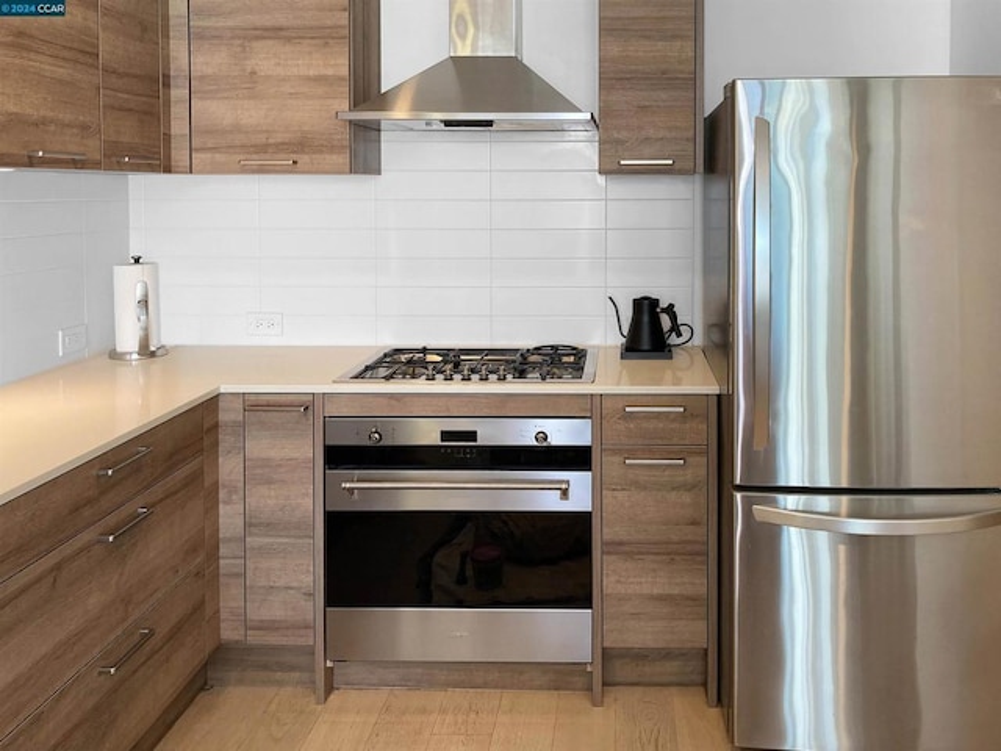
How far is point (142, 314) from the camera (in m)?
4.32
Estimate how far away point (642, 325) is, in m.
4.35
